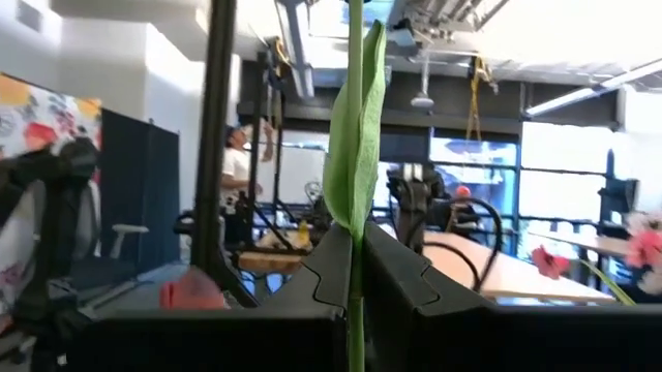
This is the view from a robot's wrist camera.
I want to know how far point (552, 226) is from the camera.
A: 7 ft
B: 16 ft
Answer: B
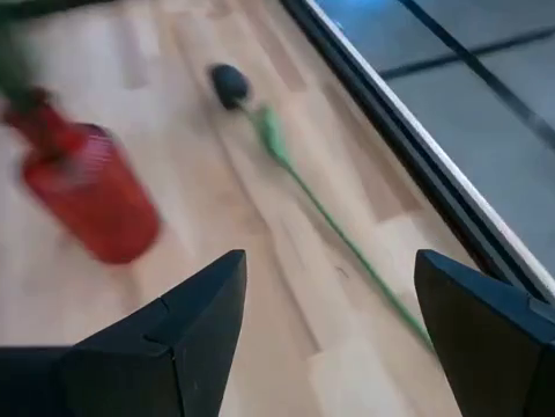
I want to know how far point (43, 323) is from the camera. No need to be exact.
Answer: 1 ft
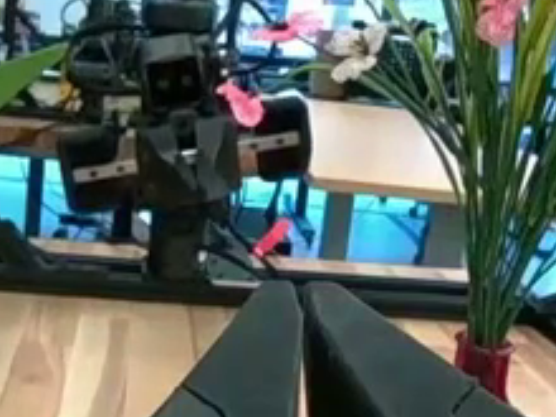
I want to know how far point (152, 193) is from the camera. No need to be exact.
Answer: 2 ft
